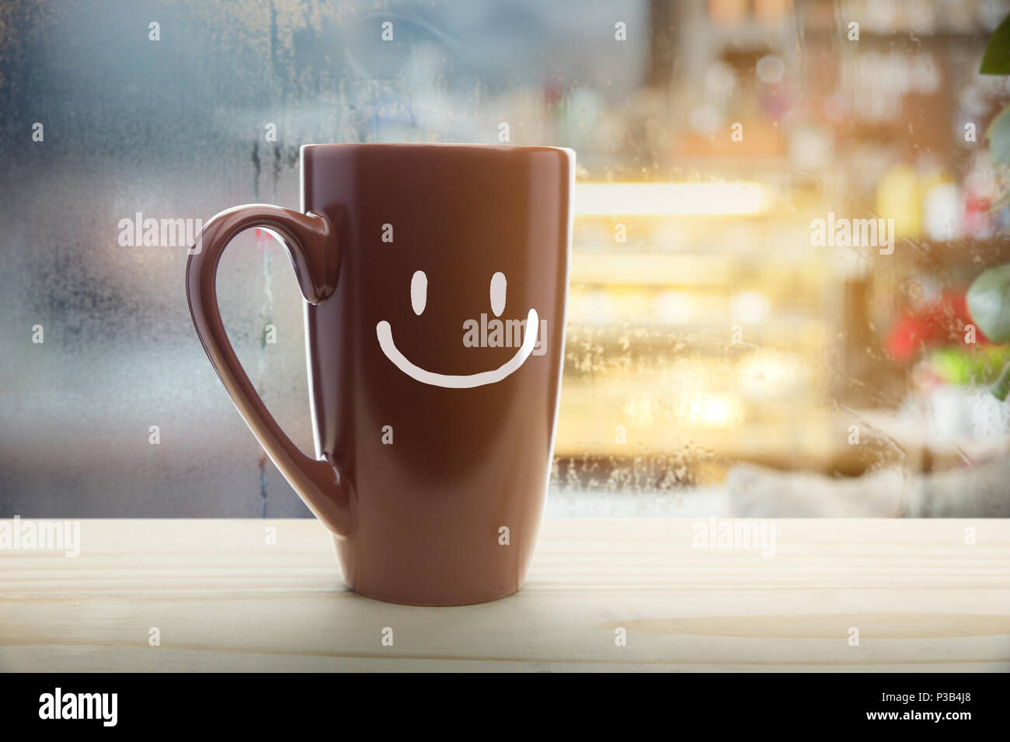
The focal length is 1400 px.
Operator: How long is the mug handle at x=228, y=368 at its longest point? [cm]
Robot: I'd put the mug handle at x=228, y=368 at 10.5 cm.
Operator: I'd like to know the width of the mug handle at x=228, y=368. [cm]
Robot: About 4.4 cm, judging by the image.
Operator: Need depth of the mug handle at x=228, y=368 from the camera. [cm]
Robot: Somewhere near 42.8 cm.
Operator: Would a 20 cm slot accommodate the brown ceramic mug at x=416, y=355 widthwise? Yes or no?
Robot: yes
Operator: Please tell me the depth of the brown ceramic mug at x=416, y=355 as seen from the camera. [cm]
Robot: Looks like 43.2 cm.
